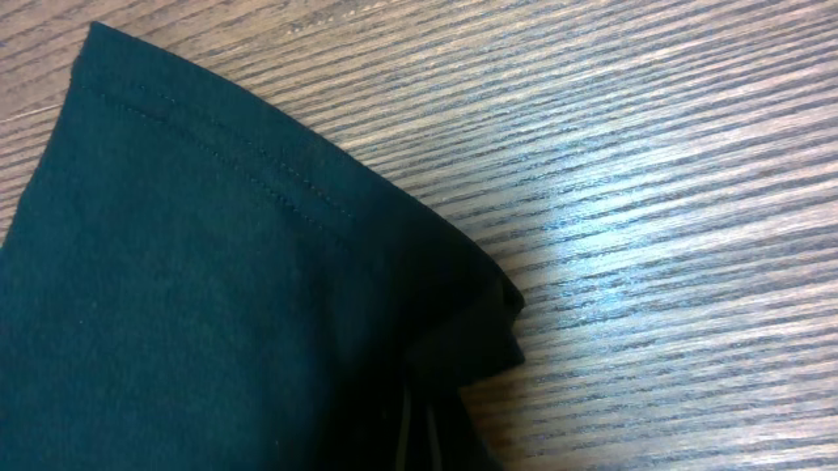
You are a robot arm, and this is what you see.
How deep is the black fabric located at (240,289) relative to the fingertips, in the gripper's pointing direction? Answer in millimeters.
19
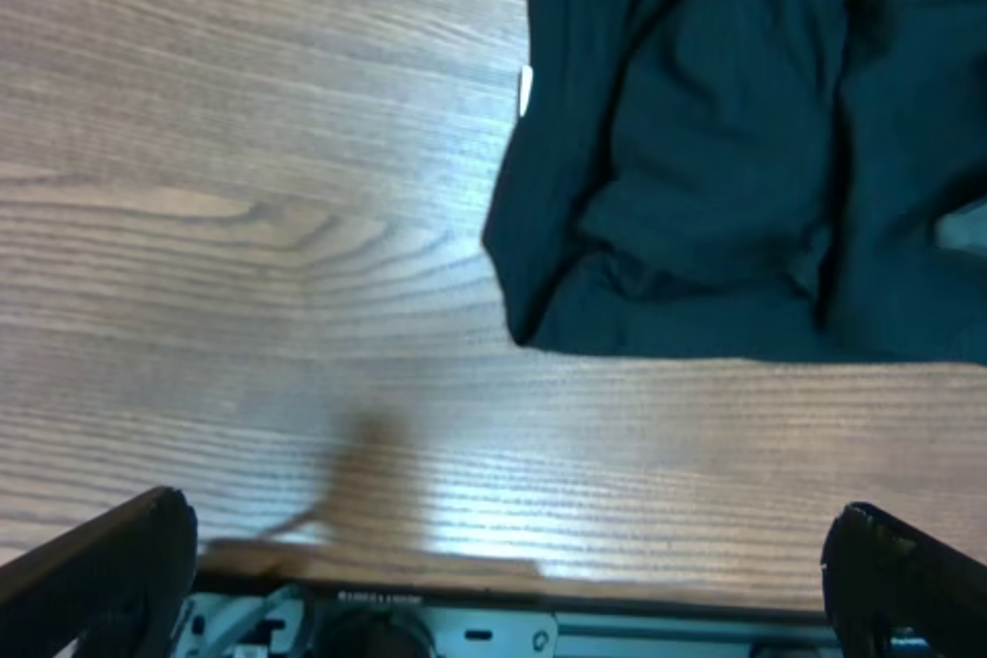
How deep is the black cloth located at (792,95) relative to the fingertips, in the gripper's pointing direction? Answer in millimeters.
308
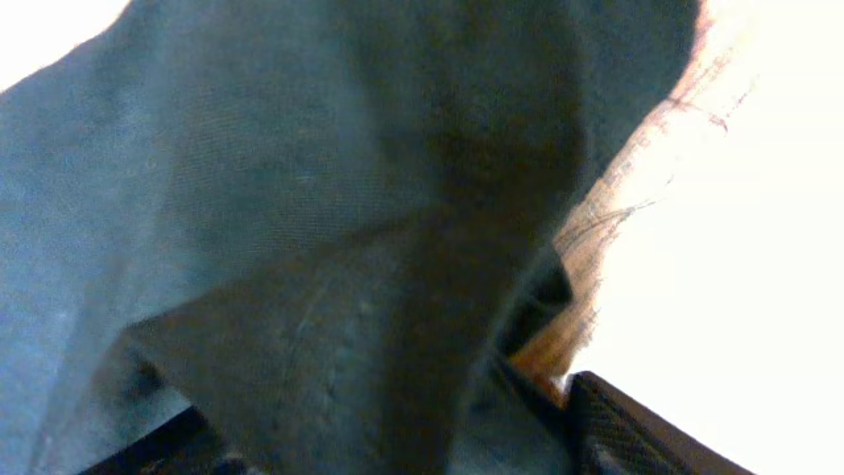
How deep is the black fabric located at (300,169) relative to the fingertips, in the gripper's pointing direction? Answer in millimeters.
19
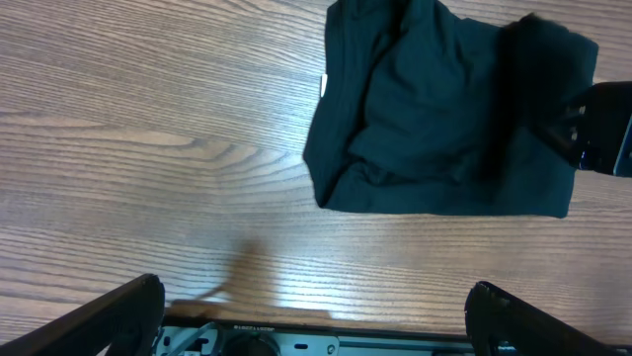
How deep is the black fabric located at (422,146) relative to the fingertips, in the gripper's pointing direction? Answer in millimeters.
283
